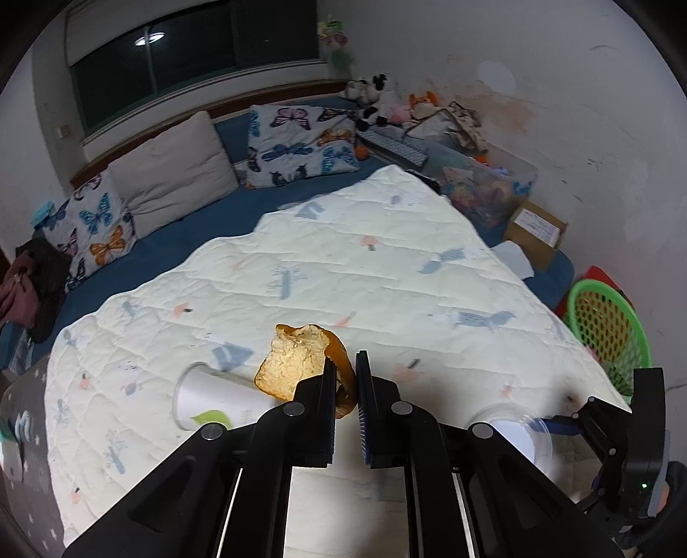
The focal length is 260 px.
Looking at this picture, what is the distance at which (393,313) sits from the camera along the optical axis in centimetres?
30.3

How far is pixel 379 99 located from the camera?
1.198m

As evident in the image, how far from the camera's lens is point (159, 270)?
34.62 inches

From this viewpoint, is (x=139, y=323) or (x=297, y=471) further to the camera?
(x=139, y=323)

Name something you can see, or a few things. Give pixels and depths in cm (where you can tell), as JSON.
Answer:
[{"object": "cardboard box", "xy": [536, 227], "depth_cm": 81.1}, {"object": "green mesh basket", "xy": [606, 329]}, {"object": "orange peel", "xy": [296, 364], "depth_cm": 13.2}, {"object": "white paper cup", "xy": [214, 402], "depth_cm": 17.8}]

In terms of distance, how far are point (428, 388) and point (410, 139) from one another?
1.225 metres

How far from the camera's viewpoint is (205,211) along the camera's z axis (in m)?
1.126

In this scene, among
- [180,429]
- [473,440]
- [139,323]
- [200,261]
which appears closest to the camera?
[473,440]

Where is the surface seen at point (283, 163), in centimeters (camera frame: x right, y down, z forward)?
(-29.7, -64.5, 119.7)

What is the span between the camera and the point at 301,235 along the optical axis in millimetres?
394

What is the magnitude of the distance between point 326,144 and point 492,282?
1.218 m

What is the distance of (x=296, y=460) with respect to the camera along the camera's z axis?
0.066 metres

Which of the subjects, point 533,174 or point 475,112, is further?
point 475,112

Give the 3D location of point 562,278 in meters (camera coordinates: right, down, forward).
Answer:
(0.812, -0.050, 0.721)

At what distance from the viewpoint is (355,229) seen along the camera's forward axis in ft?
1.311

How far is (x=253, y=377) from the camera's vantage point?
10.05 inches

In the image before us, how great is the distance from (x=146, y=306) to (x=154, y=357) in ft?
0.332

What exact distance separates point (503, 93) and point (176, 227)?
5.263 feet
